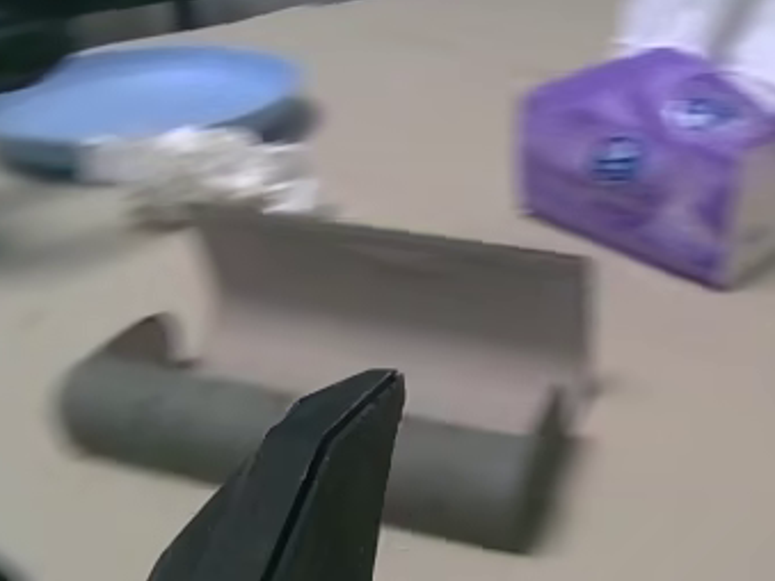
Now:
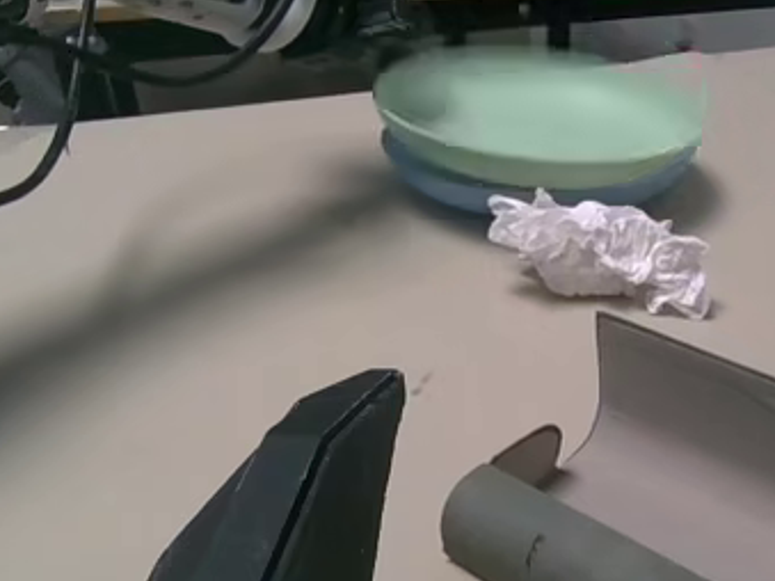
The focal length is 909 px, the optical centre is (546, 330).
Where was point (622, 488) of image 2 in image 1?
[245, 362]
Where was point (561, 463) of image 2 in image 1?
[183, 354]
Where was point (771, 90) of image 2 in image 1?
[379, 31]
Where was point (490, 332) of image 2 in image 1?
[103, 264]
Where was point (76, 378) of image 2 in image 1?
out of view
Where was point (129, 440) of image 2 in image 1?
out of view
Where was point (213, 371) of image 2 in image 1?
out of view
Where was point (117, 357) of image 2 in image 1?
out of view
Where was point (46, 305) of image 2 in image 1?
out of view
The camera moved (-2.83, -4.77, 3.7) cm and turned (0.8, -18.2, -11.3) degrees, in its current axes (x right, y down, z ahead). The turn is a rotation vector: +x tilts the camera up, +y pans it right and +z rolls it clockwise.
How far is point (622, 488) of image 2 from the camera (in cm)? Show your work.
Match in image 1: (245, 362)
Lens distortion: small
Corrected for the turn = (245, 362) rotated by (-0.8, 18.2, 11.3) degrees = (541, 344)
Parallax in y = 344 - 488 = -144 px
Pixels from centre = 344 - 330 = 14 px
Depth = (focal length * move down - pixels from centre * move ahead) / parallax = (909 * (-4.77) - 14 * 3.7) / (-144) = (-4335.93 - 51.8) / (-144) = -4387.73 / (-144) = 30.5 cm
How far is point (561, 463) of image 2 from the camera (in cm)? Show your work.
Match in image 1: (183, 354)
Lens distortion: small
Corrected for the turn = (183, 354) rotated by (-0.8, 18.2, 11.3) degrees = (489, 325)
Parallax in y = 325 - 463 = -138 px
Pixels from centre = 325 - 330 = -5 px
Depth = (focal length * move down - pixels from centre * move ahead) / parallax = (909 * (-4.77) - (-5) * 3.7) / (-138) = (-4335.93 - (-18.5)) / (-138) = -4317.43 / (-138) = 31.3 cm
